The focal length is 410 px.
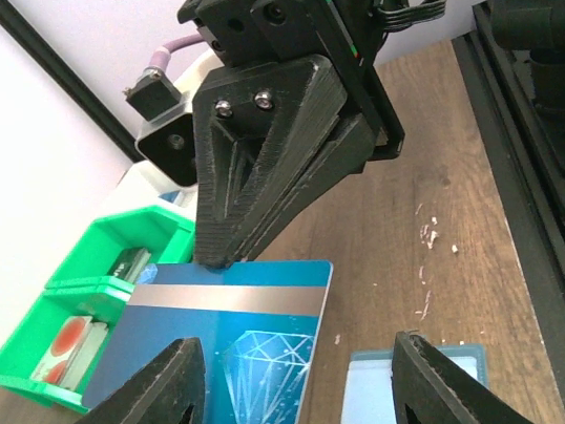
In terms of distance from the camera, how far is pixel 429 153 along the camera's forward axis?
0.46 meters

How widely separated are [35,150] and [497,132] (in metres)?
0.75

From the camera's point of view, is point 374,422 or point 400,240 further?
point 400,240

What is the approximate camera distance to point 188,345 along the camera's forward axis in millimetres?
87

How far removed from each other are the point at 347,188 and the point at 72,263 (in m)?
0.39

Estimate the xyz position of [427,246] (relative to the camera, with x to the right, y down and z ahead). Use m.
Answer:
(0.135, 0.032, 0.378)

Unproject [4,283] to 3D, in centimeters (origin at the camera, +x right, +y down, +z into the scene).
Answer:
(-43.5, 11.3, 65.2)

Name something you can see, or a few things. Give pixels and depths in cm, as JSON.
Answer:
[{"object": "blue credit card", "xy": [232, 360], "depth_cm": 11.6}]

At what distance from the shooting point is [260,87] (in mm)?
155

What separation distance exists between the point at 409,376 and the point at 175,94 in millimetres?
176

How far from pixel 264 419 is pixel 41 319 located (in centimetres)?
53.1

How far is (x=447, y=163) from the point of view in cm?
43.7

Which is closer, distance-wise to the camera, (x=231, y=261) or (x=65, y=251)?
(x=231, y=261)

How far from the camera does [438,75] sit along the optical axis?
0.56 meters

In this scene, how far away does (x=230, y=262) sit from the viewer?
139 mm

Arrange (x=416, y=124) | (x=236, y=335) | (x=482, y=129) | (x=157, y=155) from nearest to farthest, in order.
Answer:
1. (x=236, y=335)
2. (x=157, y=155)
3. (x=482, y=129)
4. (x=416, y=124)

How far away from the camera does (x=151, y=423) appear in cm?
6.4

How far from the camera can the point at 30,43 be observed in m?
0.77
